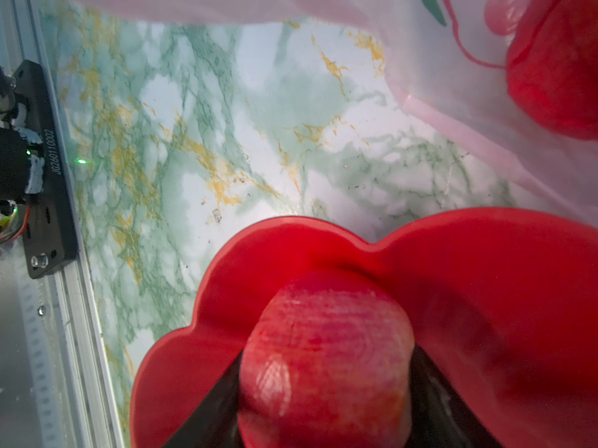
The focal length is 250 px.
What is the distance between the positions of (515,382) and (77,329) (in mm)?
339

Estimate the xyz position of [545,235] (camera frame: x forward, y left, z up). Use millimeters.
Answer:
(57, -63, -3)

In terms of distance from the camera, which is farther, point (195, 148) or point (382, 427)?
point (195, 148)

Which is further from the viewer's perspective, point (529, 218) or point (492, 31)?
point (492, 31)

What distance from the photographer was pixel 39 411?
0.949 ft

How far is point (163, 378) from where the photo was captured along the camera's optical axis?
0.134m

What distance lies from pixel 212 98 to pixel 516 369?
21.7 centimetres

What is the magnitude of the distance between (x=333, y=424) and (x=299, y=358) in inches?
0.65

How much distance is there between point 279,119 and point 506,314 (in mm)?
142

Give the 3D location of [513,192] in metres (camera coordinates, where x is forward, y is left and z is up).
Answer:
(0.097, -0.092, 0.013)

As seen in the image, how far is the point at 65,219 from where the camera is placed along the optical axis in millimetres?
260

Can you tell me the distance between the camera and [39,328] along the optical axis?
11.16 inches

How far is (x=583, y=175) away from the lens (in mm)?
86

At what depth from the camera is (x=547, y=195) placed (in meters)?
0.091

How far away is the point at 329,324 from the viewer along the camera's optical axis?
0.070 metres

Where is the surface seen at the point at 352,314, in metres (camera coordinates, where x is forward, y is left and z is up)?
(0.071, -0.016, -0.024)

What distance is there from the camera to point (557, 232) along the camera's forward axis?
55 mm

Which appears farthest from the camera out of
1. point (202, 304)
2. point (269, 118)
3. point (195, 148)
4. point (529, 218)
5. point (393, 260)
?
point (195, 148)

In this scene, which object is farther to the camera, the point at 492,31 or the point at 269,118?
the point at 269,118

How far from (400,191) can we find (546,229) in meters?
0.066

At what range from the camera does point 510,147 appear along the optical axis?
9.7 centimetres

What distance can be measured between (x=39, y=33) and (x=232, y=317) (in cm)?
37.0

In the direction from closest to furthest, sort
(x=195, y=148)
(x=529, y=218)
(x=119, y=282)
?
(x=529, y=218)
(x=195, y=148)
(x=119, y=282)
